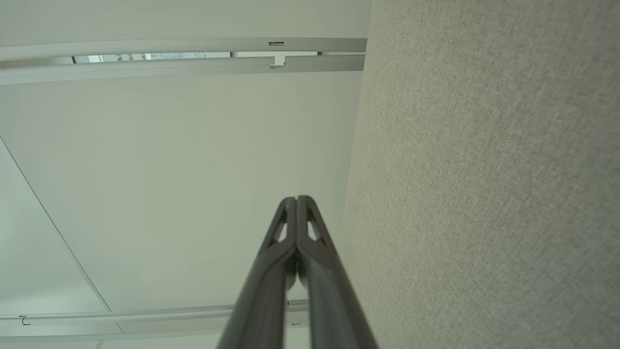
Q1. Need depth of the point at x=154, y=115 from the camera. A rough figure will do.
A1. 28 inches, roughly.

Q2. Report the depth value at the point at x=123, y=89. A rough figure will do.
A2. Estimated at 26 inches.

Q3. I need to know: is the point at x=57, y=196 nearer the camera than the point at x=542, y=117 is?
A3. no

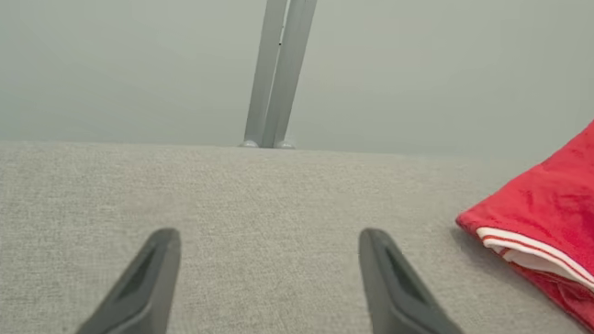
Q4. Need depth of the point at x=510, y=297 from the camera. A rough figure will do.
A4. 11 inches, roughly.

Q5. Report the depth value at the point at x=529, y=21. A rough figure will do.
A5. Estimated at 34 inches.

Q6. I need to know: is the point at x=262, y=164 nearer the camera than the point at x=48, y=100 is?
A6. yes

